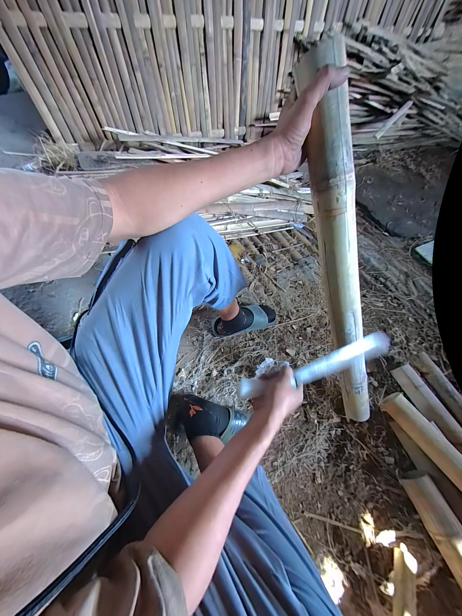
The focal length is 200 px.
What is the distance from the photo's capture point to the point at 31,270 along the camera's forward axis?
251 mm

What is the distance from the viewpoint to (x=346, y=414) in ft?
2.073

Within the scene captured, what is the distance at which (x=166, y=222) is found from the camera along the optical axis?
333mm

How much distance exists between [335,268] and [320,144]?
214mm

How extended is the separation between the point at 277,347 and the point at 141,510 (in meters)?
0.636

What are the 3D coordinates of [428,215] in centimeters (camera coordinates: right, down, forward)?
(138.3, -65.0, 140.1)

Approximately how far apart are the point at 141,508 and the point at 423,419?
2.499 feet

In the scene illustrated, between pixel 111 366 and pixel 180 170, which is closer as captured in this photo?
pixel 180 170

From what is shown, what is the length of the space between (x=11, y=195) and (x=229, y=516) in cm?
45.2

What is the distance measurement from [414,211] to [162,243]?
187.9cm

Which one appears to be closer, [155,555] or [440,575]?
[155,555]

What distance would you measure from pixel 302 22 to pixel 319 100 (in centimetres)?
175.7

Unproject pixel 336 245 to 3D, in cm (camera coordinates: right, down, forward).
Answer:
(20.3, -11.9, 38.3)

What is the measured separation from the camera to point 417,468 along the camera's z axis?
61.7 cm

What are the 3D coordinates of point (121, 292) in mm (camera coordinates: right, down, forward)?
(-202, -29, 371)

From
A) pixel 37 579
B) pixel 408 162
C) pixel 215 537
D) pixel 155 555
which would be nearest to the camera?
pixel 37 579

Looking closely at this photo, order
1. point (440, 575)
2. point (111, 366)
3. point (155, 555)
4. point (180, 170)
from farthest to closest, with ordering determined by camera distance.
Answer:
point (440, 575)
point (111, 366)
point (180, 170)
point (155, 555)

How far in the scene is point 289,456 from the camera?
61.2 centimetres

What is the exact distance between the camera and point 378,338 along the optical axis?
1.714ft

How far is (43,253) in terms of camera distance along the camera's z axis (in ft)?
0.786

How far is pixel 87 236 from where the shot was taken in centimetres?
27.3

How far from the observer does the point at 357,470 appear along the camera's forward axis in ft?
2.023
